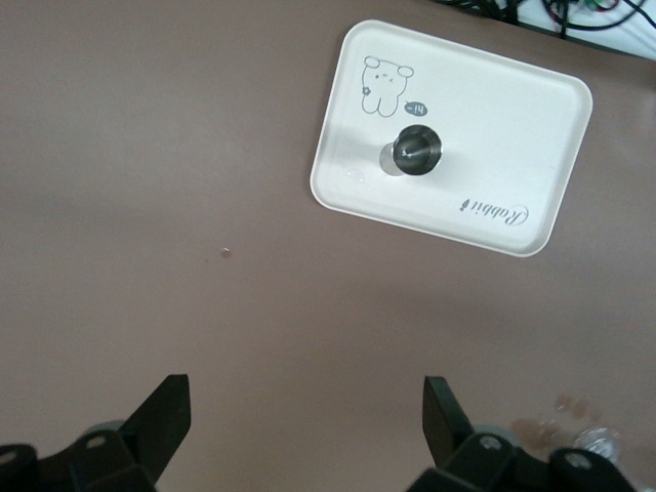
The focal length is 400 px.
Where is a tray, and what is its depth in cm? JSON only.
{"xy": [354, 174], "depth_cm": 48.8}
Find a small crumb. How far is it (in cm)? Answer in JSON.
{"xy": [224, 253], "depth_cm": 50.0}
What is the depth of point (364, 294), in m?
0.514
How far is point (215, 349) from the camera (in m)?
0.519
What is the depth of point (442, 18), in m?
0.464
